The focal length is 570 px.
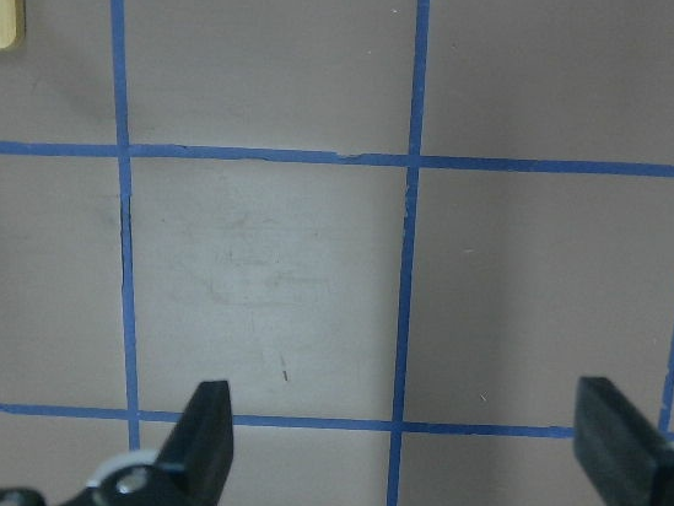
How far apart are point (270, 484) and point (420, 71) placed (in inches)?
15.27

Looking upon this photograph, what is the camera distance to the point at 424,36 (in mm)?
447

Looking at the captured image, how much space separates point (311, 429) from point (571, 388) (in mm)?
235

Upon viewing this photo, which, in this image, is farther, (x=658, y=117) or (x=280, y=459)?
(x=280, y=459)

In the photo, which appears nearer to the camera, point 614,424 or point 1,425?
point 614,424

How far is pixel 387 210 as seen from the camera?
477mm

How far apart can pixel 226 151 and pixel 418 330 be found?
0.221 meters

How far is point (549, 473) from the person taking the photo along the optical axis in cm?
51.8

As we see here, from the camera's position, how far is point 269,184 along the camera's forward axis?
0.477 metres

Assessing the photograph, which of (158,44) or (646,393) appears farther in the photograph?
(646,393)

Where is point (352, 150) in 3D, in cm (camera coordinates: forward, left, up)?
(46.8, -1.3, 8.4)

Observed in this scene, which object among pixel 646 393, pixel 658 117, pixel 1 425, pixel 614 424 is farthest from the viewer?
pixel 1 425

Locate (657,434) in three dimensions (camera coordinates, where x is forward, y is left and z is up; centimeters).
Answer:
(11.2, -6.4, -3.6)

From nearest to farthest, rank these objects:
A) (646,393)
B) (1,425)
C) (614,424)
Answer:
(614,424) → (646,393) → (1,425)

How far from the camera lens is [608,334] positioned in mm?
489

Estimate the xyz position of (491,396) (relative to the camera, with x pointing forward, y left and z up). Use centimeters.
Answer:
(50.6, -13.8, -12.7)

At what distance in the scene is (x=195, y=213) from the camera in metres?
0.485

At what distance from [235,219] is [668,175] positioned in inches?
14.15

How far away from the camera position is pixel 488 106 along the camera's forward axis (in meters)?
0.456

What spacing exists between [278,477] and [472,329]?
224 mm

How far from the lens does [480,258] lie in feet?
1.579

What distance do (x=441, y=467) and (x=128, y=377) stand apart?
293 millimetres

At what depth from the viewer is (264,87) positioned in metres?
0.462
